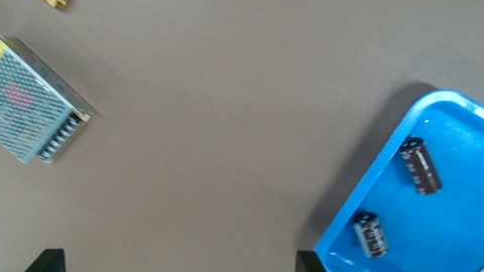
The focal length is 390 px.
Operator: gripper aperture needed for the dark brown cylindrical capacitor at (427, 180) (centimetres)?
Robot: 2.7
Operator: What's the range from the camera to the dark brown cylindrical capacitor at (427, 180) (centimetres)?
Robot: 43.6
